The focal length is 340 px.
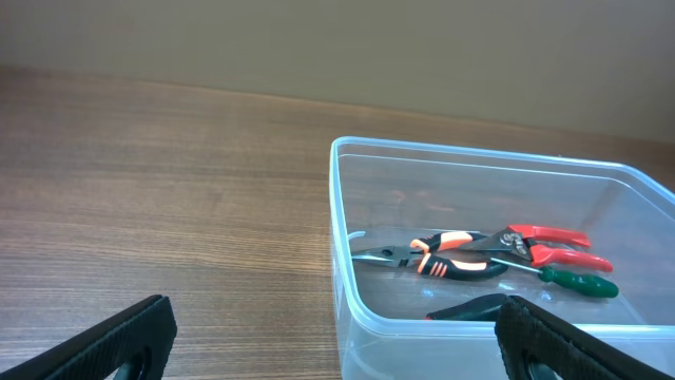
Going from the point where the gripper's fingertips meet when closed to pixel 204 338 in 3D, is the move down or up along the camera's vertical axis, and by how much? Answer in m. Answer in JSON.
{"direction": "down", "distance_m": 0.072}

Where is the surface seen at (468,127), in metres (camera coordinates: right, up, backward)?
(0.233, 0.113, -0.610)

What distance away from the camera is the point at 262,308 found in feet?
0.887

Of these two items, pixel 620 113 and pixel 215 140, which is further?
pixel 620 113

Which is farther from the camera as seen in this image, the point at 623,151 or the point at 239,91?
the point at 623,151

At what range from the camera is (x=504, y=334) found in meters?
0.092

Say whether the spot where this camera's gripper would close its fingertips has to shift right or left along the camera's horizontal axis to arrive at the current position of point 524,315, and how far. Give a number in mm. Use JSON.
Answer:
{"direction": "right", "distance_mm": 47}

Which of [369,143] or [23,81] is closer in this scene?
[369,143]

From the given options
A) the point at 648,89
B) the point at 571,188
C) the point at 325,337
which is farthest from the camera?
the point at 648,89

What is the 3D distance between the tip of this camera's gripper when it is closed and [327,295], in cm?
20.2

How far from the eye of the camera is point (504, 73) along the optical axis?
23.56 inches

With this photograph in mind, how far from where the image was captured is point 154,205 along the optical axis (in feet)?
1.123

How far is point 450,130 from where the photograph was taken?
590mm

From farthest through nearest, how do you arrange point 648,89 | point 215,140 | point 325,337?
point 648,89
point 215,140
point 325,337

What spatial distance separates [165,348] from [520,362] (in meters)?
0.093

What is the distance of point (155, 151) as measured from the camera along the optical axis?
0.417 meters

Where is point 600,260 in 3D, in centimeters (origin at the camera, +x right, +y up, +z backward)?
(27.1, -7.2, -35.0)

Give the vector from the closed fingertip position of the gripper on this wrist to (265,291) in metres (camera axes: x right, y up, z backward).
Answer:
(-0.060, -0.050, -0.188)

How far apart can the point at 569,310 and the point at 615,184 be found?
5.48 inches

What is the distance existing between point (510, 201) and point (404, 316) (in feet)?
0.581

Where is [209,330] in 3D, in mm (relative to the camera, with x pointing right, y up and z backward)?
(-94, -103, -249)

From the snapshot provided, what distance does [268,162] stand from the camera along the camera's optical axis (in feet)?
1.423

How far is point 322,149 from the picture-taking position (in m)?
0.477

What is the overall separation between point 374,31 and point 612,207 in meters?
0.403

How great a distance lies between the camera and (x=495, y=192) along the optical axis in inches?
13.94

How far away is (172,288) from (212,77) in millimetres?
416

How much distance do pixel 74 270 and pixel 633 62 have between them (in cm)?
85.1
